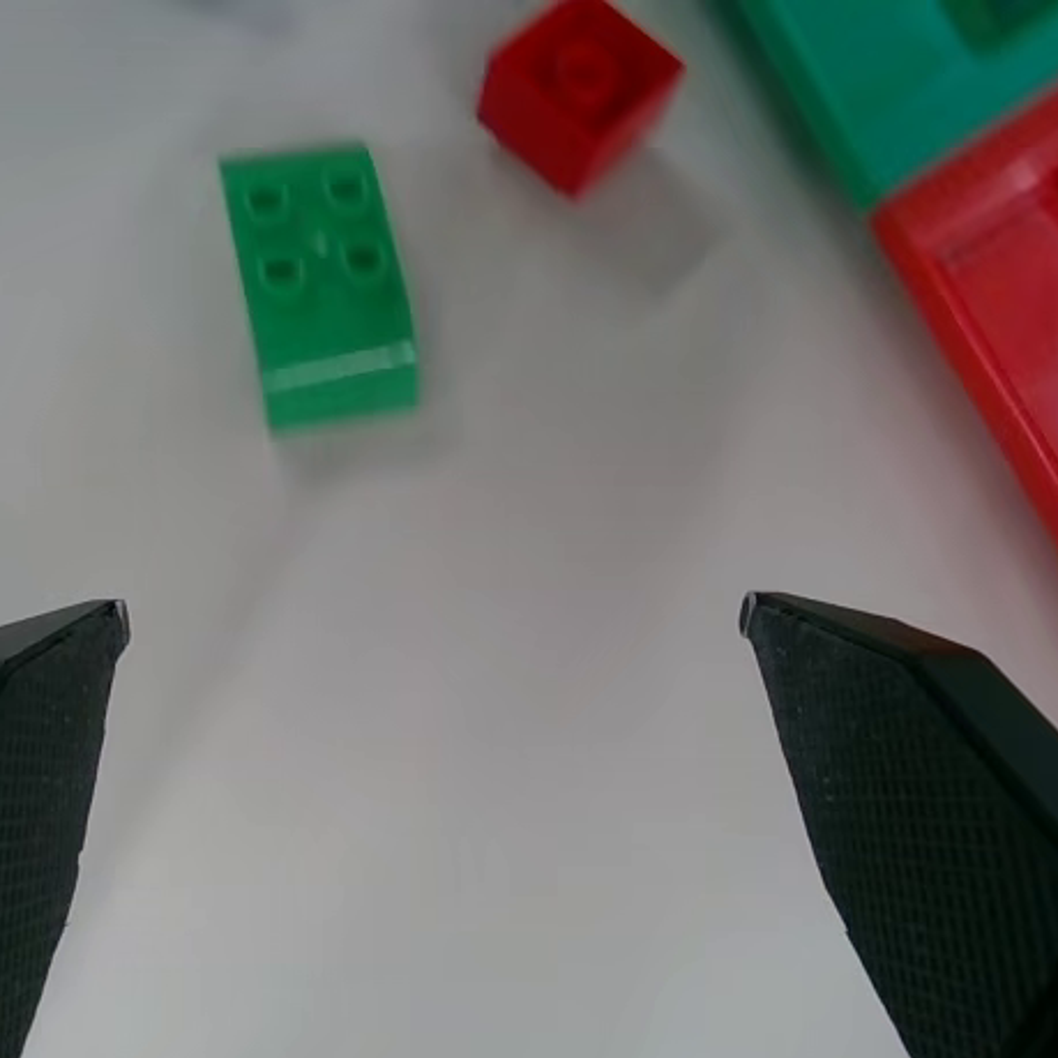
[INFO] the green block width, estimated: 31 mm
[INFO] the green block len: 55 mm
